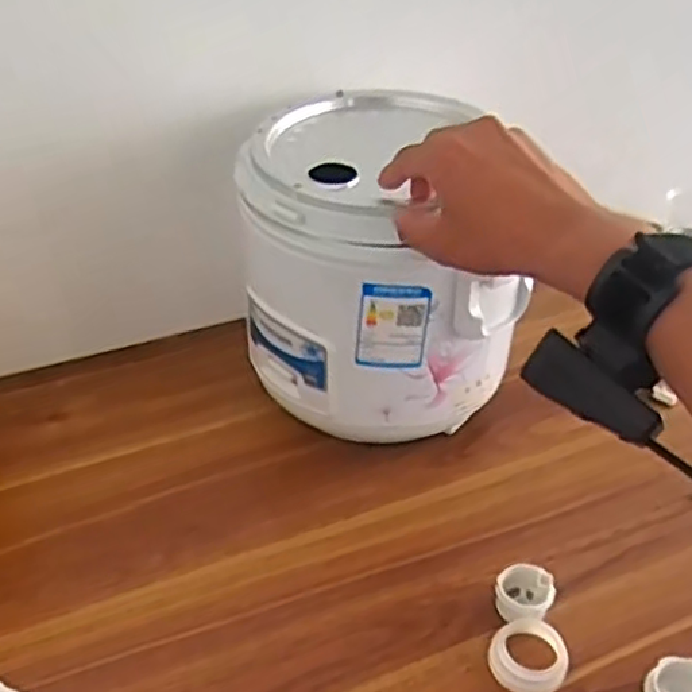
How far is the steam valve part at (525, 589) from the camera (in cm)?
50.7
